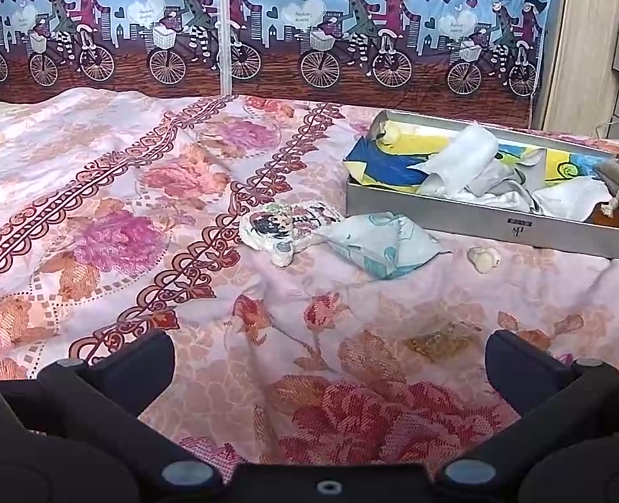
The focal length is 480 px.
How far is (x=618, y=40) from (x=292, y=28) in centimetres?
88.7

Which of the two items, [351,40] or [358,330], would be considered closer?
[358,330]

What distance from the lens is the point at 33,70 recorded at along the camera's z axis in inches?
47.14

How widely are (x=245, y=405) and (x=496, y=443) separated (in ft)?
0.748

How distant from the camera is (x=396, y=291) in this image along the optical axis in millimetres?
380

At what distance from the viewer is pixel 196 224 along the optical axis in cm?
44.9

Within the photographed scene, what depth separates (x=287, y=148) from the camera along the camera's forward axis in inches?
24.79

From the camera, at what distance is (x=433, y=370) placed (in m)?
0.309

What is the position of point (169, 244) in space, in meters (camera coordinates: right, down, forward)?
(-0.125, -0.005, 0.418)

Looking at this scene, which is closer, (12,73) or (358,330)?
(358,330)

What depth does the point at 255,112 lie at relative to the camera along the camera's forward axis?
2.418 ft

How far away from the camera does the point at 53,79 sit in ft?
3.961

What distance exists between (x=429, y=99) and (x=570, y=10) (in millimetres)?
474

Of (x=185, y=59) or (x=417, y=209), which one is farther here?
(x=185, y=59)

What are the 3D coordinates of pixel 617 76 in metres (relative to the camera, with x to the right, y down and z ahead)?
(0.864, -0.480, 1.087)

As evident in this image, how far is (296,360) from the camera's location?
12.38 inches

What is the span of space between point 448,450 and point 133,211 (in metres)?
0.356

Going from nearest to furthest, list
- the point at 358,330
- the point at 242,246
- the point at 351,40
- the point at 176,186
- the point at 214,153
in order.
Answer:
the point at 358,330
the point at 242,246
the point at 176,186
the point at 214,153
the point at 351,40

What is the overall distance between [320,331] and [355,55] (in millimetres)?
996

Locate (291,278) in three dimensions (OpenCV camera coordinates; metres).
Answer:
(-0.015, 0.022, 0.390)

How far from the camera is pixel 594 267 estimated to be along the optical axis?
0.416 m

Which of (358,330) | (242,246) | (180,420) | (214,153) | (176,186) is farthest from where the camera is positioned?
(214,153)

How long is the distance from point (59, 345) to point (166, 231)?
16.4 cm
